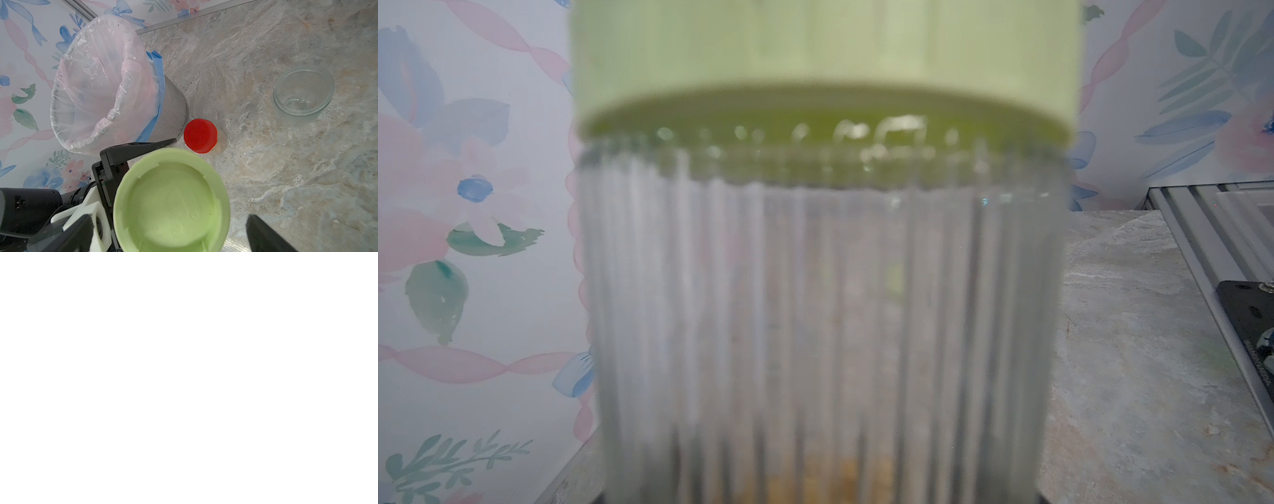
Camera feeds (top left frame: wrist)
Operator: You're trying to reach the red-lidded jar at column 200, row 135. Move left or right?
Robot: right
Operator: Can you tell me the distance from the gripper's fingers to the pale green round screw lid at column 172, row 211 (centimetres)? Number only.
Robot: 1.5
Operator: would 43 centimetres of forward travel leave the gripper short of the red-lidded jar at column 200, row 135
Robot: No
